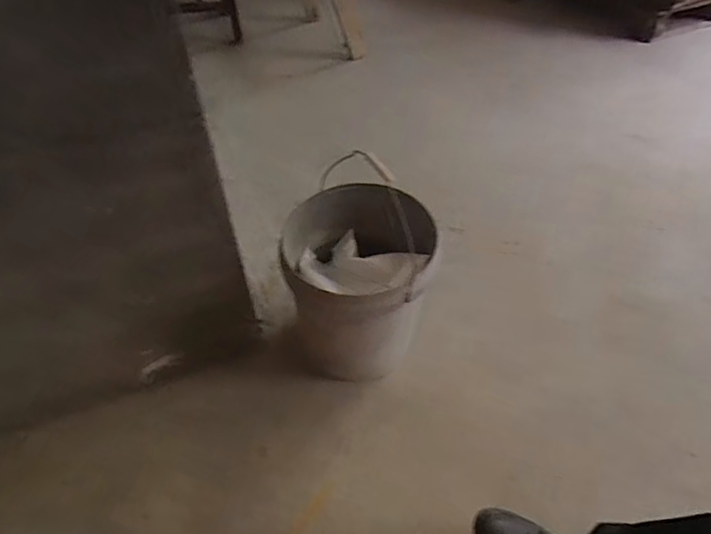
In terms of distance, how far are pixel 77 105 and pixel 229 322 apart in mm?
545

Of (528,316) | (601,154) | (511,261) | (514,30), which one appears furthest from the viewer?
(514,30)

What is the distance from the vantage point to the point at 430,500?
3.333 ft

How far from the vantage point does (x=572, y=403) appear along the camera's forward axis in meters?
1.14

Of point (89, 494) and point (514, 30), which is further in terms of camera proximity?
point (514, 30)

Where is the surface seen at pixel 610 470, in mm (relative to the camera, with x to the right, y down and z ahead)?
(541, 431, 1046)

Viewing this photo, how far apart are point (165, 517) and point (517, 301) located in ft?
3.10

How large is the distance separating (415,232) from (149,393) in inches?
26.98

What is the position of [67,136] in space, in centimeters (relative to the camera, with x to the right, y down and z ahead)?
(-40.4, -18.3, 69.3)

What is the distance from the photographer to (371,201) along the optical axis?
1.09 meters

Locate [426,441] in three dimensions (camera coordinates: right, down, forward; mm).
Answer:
(157, 384, 1085)

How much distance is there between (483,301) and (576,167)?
0.76 meters

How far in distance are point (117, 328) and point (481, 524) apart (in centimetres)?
76.7

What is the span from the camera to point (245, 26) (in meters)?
2.43

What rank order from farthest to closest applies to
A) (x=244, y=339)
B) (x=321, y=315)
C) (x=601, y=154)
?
(x=601, y=154) > (x=244, y=339) > (x=321, y=315)

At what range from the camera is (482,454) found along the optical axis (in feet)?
3.54

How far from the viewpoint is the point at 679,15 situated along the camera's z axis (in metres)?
2.25

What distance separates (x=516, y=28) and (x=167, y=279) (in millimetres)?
2000

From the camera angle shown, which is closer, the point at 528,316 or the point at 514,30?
the point at 528,316

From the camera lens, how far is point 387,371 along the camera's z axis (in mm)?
1157

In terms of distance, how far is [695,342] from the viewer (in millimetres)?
1235

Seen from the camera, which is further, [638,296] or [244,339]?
[638,296]

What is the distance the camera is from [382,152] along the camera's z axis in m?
1.78
